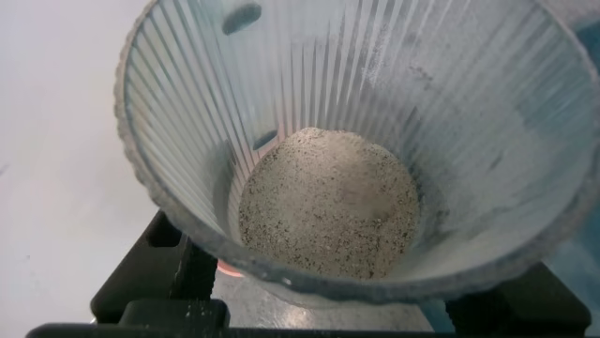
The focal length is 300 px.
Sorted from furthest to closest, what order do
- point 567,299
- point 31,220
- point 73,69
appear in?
point 31,220, point 73,69, point 567,299

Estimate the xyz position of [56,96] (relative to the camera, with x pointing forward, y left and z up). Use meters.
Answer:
(0.275, 0.218, 0.066)

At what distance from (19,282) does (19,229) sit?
105 millimetres

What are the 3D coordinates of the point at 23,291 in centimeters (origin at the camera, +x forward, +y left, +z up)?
(41.1, 37.0, -16.9)

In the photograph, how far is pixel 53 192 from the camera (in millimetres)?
333

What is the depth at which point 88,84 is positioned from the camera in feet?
0.914

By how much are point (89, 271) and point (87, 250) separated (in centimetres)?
4.9

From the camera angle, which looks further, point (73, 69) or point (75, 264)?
point (75, 264)

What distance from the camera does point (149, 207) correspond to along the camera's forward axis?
0.397 meters

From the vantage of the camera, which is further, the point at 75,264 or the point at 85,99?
the point at 75,264

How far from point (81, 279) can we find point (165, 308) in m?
0.485

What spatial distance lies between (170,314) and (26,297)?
52.0 cm

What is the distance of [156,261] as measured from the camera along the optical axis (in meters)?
0.077

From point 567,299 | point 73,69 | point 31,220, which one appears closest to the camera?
point 567,299

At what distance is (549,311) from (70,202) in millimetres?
425

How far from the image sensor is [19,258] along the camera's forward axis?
373mm

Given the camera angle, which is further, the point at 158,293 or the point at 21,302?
the point at 21,302

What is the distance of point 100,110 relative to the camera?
29.7cm

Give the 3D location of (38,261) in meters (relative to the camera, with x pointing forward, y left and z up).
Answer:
(0.386, 0.329, -0.120)

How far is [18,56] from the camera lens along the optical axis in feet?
0.841

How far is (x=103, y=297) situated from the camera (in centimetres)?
6.9

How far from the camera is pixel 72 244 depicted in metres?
0.390
